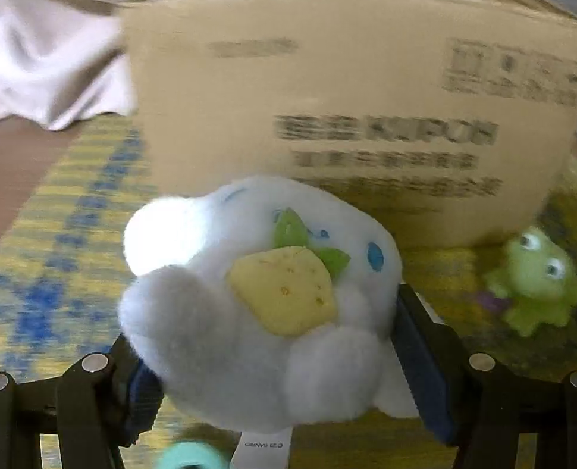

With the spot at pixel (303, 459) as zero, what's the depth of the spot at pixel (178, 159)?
2.5 cm
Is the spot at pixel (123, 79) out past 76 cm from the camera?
no
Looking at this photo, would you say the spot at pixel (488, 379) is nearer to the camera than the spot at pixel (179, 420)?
yes
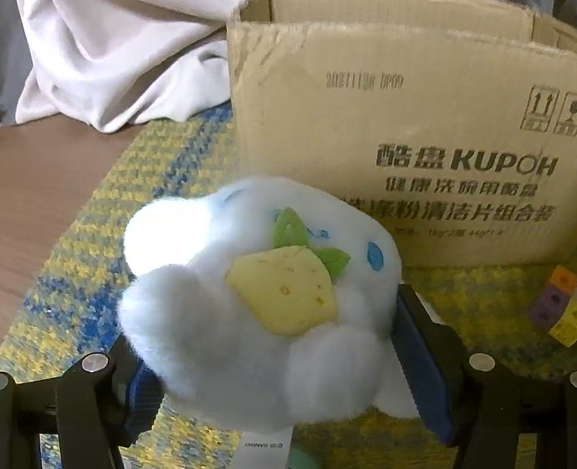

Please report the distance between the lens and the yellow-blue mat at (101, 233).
26.7 cm
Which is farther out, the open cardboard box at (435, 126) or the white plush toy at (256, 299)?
the open cardboard box
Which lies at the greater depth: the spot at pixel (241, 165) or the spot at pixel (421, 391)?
the spot at pixel (241, 165)
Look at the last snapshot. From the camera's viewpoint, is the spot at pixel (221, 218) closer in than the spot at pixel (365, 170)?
yes
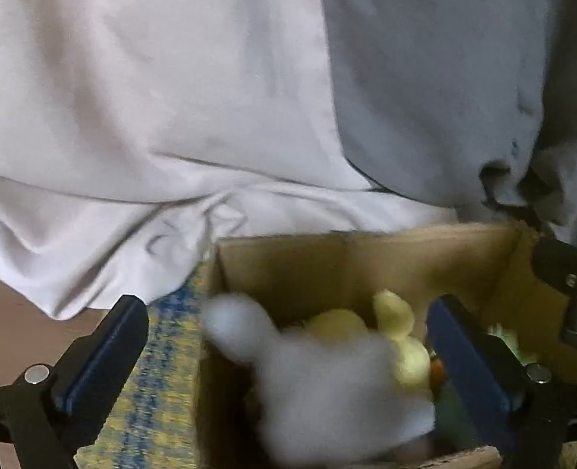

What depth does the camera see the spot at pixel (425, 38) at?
26.4 cm
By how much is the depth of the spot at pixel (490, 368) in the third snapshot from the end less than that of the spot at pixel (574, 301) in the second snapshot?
10.7 cm
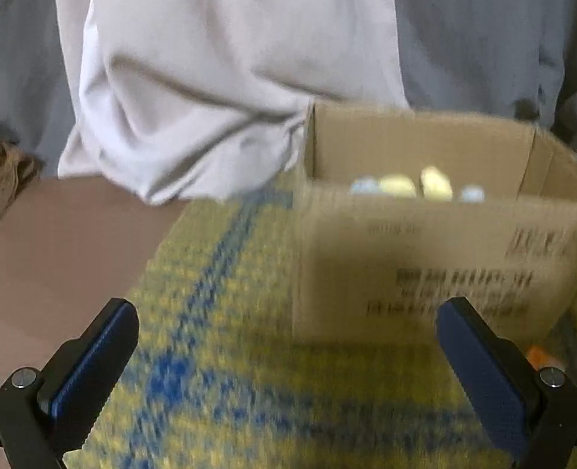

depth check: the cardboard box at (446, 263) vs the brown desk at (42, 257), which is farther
the brown desk
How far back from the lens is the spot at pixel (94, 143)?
46.4 cm
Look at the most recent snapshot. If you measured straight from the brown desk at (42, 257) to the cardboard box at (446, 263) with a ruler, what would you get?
43.6 cm
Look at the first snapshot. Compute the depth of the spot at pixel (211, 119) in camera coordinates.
15.2 cm
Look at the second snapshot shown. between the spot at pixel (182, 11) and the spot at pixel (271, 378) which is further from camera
the spot at pixel (182, 11)
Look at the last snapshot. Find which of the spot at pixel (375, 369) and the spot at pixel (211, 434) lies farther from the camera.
the spot at pixel (375, 369)
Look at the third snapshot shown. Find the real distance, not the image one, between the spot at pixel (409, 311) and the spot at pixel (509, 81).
21.8 cm
